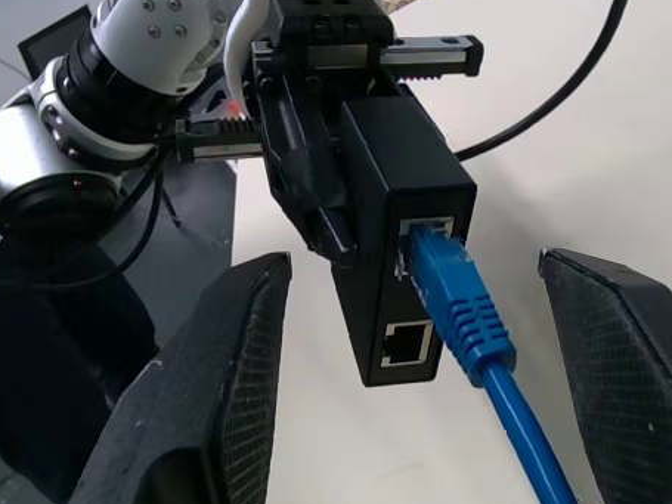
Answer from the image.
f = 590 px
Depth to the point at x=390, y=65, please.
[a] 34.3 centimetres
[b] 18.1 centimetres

b

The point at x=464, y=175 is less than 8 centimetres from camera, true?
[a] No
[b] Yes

a

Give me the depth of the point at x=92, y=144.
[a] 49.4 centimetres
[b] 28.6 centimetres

b

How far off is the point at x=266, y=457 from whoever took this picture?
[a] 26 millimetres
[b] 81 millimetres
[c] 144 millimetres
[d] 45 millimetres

b

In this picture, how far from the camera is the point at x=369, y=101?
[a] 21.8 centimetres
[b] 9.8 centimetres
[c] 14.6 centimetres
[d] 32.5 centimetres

c

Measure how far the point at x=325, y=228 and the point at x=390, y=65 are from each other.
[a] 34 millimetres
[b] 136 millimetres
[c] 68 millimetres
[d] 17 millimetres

c

